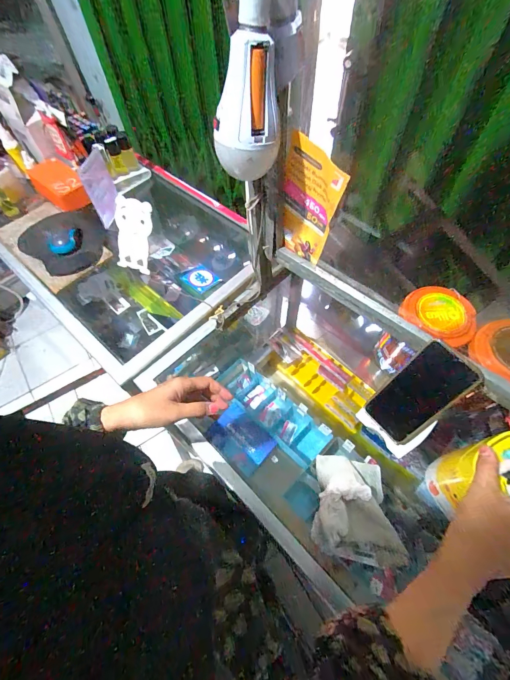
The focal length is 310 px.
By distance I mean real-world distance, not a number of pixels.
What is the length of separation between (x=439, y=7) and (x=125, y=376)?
3.215 feet

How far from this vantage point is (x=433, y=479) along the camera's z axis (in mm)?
482

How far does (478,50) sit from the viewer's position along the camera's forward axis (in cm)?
68.5

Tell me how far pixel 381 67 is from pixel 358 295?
65.9 centimetres

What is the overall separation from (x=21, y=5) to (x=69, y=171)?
1.07 metres

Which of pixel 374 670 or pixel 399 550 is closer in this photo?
pixel 374 670

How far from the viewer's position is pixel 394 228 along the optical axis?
960 millimetres

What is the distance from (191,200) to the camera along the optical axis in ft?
3.00

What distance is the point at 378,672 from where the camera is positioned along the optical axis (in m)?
0.26

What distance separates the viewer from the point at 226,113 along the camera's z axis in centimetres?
33.2

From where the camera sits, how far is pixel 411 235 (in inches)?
37.52

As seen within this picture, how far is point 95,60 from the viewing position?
1358 mm

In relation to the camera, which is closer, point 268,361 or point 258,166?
point 258,166

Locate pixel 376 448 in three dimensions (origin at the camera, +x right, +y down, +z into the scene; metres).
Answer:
(0.313, 0.279, 0.801)

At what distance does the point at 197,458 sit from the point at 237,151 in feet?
1.47

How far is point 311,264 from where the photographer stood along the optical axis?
51.6 centimetres

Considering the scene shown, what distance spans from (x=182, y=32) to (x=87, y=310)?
92.9 centimetres

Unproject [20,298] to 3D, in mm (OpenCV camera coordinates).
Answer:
(-1295, -228, 1718)

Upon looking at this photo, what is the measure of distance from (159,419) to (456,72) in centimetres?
99.2

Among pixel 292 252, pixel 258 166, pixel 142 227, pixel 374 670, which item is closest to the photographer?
pixel 374 670

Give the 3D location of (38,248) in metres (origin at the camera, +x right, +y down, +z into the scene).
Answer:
(-0.519, -0.219, 0.746)

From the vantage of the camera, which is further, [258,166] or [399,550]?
[399,550]

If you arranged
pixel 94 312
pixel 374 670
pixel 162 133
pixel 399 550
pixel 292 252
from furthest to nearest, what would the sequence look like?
1. pixel 162 133
2. pixel 94 312
3. pixel 292 252
4. pixel 399 550
5. pixel 374 670
